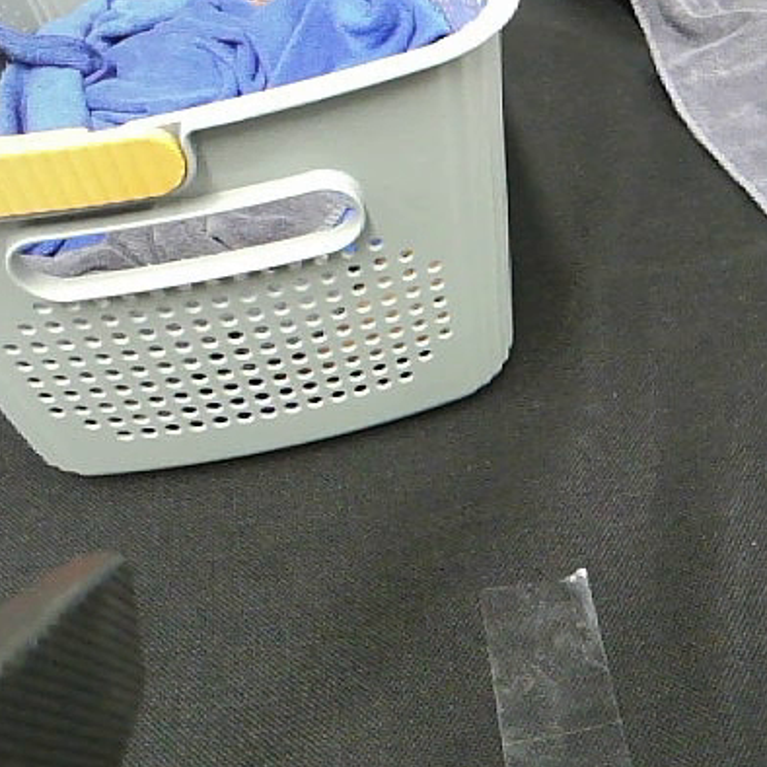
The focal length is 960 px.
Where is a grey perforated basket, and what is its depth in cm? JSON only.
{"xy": [269, 347], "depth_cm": 38.7}
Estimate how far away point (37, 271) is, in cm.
33.4
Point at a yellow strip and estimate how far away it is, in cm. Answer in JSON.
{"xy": [67, 168], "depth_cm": 29.3}
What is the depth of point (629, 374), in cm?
45.9
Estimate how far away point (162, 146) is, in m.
0.292
